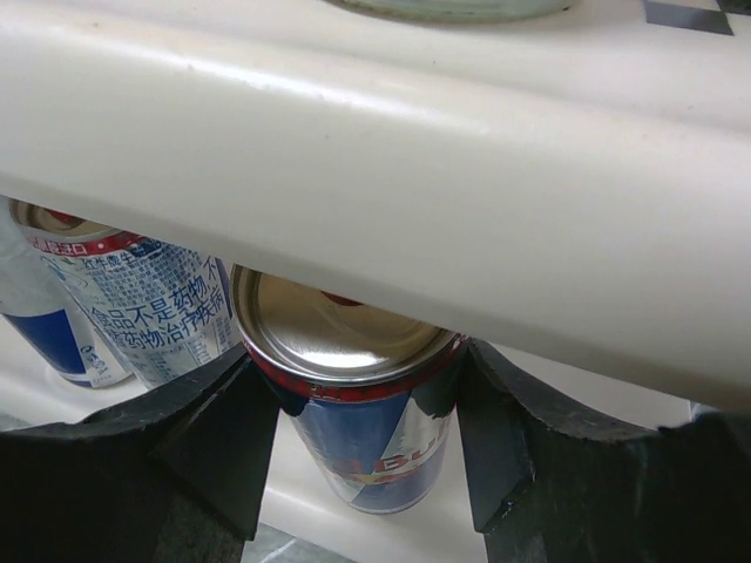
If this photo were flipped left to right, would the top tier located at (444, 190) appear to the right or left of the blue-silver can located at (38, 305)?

left

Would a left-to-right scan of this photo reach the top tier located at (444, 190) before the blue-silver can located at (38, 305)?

no

